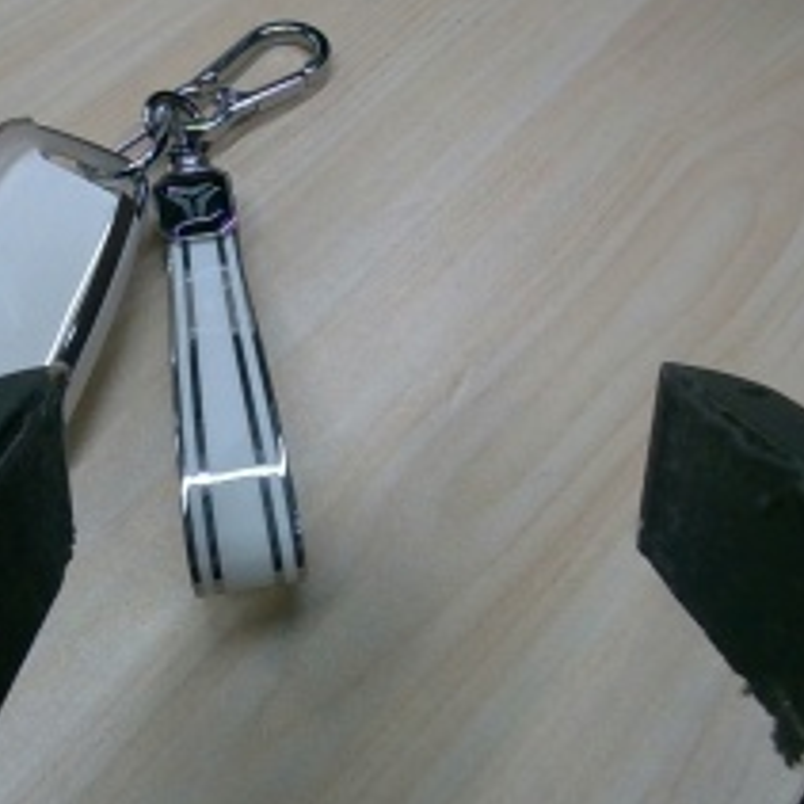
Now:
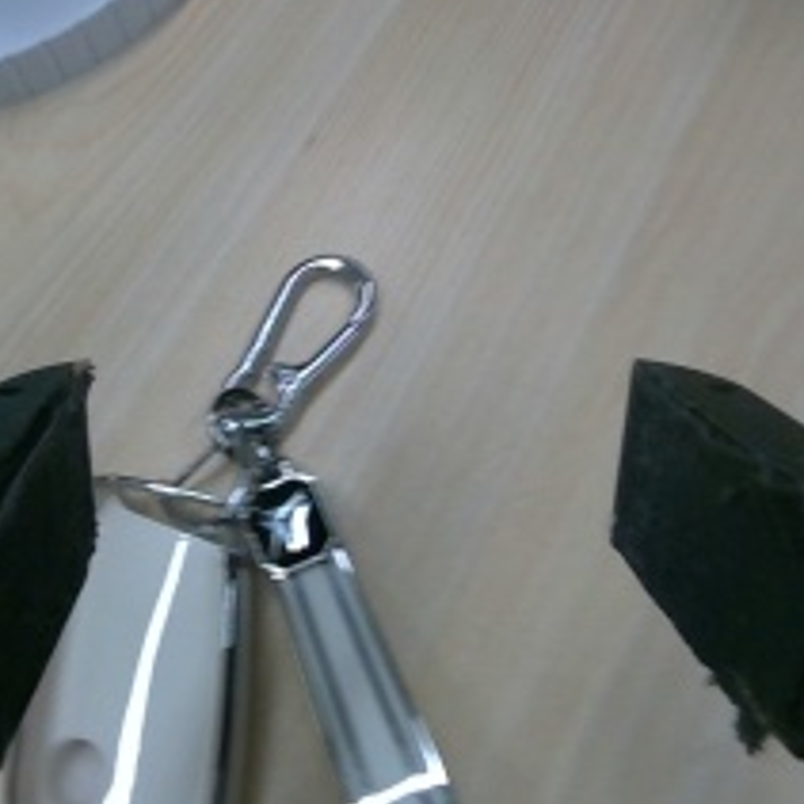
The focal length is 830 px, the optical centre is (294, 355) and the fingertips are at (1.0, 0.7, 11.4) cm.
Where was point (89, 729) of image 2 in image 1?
out of view
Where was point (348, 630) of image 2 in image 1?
[222, 292]
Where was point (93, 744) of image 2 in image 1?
out of view
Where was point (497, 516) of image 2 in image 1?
[395, 250]
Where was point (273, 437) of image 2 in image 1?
[204, 145]
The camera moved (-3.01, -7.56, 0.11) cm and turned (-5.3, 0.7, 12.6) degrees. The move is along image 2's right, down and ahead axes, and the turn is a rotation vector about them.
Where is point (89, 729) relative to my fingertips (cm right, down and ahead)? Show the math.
In image 1: out of view, so can't triangulate
Estimated depth ~ 15.2 cm
Right of the camera = (x - centre x) * depth / focal length = (89 - 294) * 15.2 / 830 = -3.8 cm
Down from the camera = (y - centre y) * depth / focal length = (729 - 355) * 15.2 / 830 = 6.8 cm
Offset = (right, down, depth) - fingertips = (-3.8, 6.8, 15.2) - (1.0, 0.7, 11.4) = (-4.8, 6.1, 3.8) cm
Would the fingertips close on that exact spot? no
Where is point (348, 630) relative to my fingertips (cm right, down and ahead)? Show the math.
In image 1: (222, 292)
Lens distortion: small
Without the rotation = (222, 292) rotated by (5.3, -0.7, -12.6) degrees = (190, 233)
Shift in y = 233 - 630 = -397 px
Pixels from centre = 233 - 355 = -122 px
Depth = (focal length * move down - pixels from centre * move ahead) / shift = (830 * (-7.56) - (-122) * 0.11) / (-397) = (-6274.8 - (-13.42)) / (-397) = -6261.38 / (-397) = 15.8 cm
Right of the camera = (x - centre x) * depth / focal length = (348 - 294) * 15.8 / 830 = 1.0 cm
Down from the camera = (y - centre y) * depth / focal length = (630 - 355) * 15.8 / 830 = 5.2 cm
Offset = (right, down, depth) - fingertips = (1.0, 5.2, 15.8) - (1.0, 0.7, 11.4) = (0.0, 4.5, 4.4) cm
Would the fingertips close on that exact spot? no
